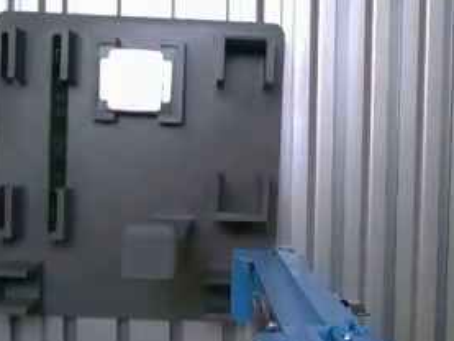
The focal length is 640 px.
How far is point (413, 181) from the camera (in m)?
0.478
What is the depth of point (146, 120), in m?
0.460
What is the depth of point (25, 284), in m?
0.448
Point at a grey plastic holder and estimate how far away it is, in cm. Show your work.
Pixel: (138, 128)
Endpoints: (127, 316), (140, 18)
Span in the image = sqrt((140 - 127)^2 + (316 - 18)^2) = 298 px
Real span ≈ 21.5 cm
Distance = focal length * real span / span in the image = 640 * 21.5 / 298 = 46.2 cm
